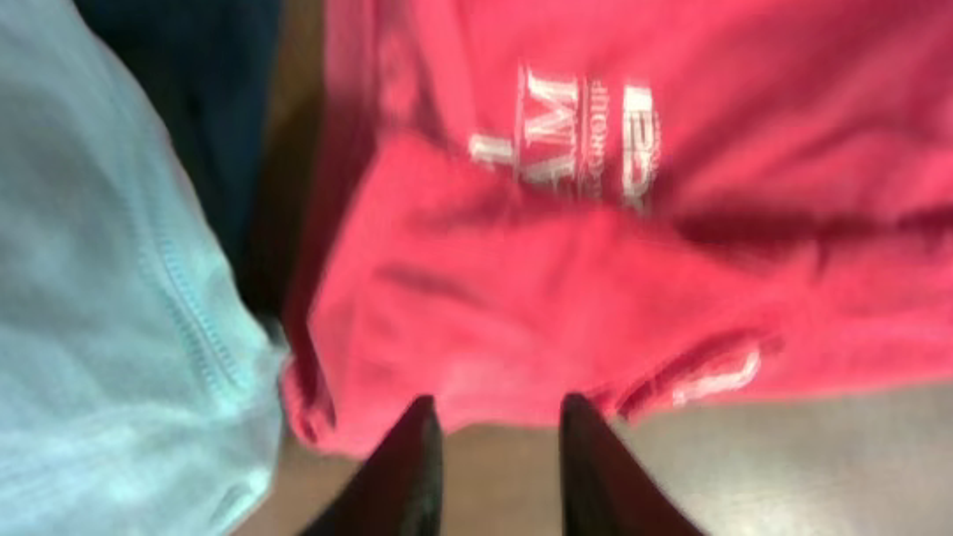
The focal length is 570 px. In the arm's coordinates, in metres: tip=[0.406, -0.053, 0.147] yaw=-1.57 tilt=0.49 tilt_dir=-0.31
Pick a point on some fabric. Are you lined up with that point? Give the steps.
Fabric: at (110, 358)
Where the gripper would land: (452, 310)
Gap right in the picture: about -0.092 m
Gap up in the picture: about -0.003 m
Picture right, in the arm's axes = (cos(yaw), sin(yaw)) = (cos(-1.57), sin(-1.57)) = (0.001, -1.000)
Picture up, in the arm's axes = (-sin(yaw), cos(yaw)) = (1.000, 0.001)
Move = gap right * picture right + gap up * picture up = -0.092 * (0.001, -1.000) + (-0.003) * (1.000, 0.001) = (-0.003, 0.092) m
New position = tip + move = (0.406, -0.053) + (-0.003, 0.092) = (0.403, 0.039) m
Distance to move = sqrt((-0.003)^2 + 0.092^2) = 0.092 m
Lined up (within 0.02 m)? 0.092 >= 0.02, so no
